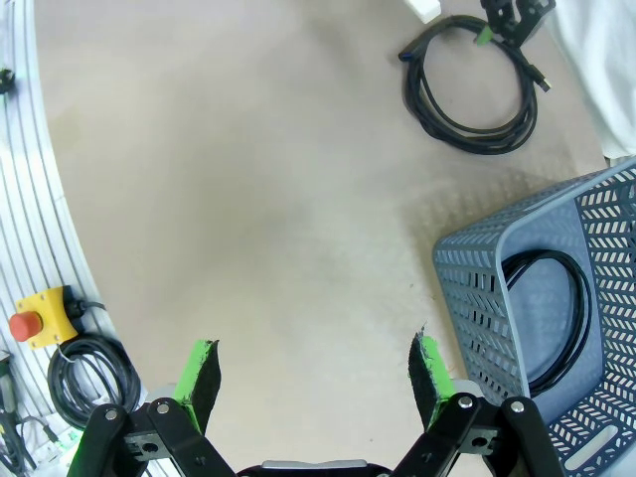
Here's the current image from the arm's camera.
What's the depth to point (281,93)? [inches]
12.2
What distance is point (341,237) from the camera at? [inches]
12.6
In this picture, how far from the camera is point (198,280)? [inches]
12.2
